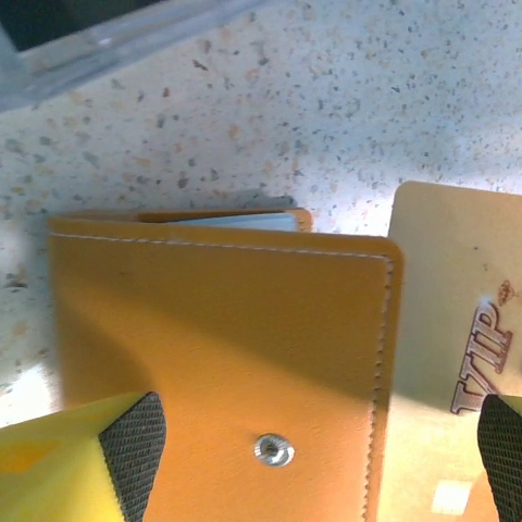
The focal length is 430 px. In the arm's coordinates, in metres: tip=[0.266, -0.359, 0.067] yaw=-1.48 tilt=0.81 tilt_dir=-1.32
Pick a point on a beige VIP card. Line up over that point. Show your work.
Beige VIP card: pixel (489, 283)
Spot straight below the gripper: (321, 415)
Error right in the picture ≈ 0.028 m
Error up in the picture ≈ 0.030 m
Picture right, in the arm's axes = (cos(yaw), sin(yaw)) = (cos(-1.48), sin(-1.48)) = (0.091, -0.996)
Picture up, in the arm's axes = (-sin(yaw), cos(yaw)) = (0.996, 0.091)
Move = error right * picture right + error up * picture up = 0.028 * (0.091, -0.996) + 0.030 * (0.996, 0.091) = (0.032, -0.025) m
Goal = tip + move = (0.266, -0.359) + (0.032, -0.025) = (0.298, -0.384) m
Distance to move = sqrt(0.032^2 + (-0.025)^2) = 0.041 m
Lined up before moving (within 0.02 m)? 0.041 >= 0.02, so no
